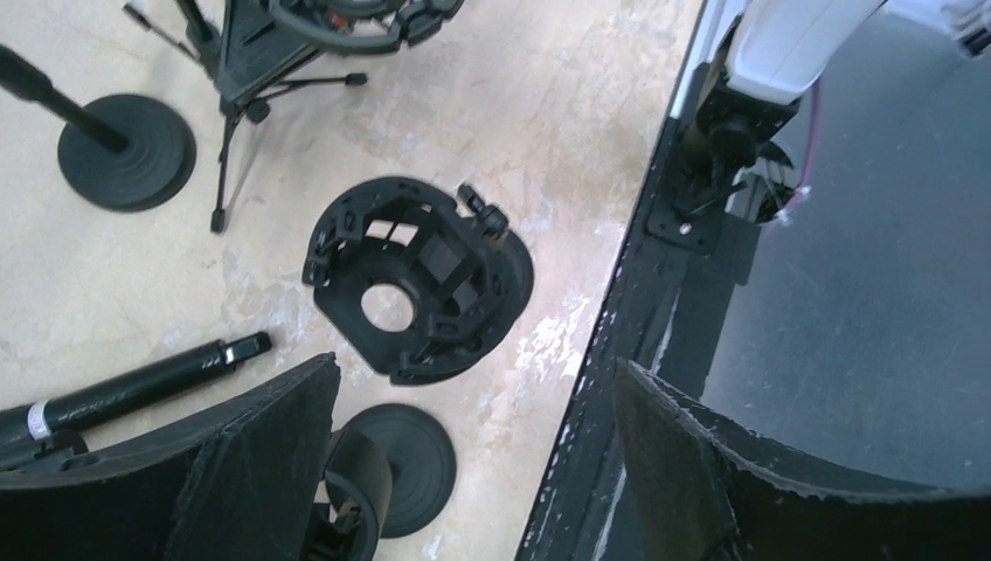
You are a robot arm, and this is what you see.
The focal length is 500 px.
the small black tripod stand at (249, 55) forward offset from the jaw tips along the tool axis (m): 0.242
left/right shift for the small black tripod stand at (249, 55) (m; positive means left): 0.154
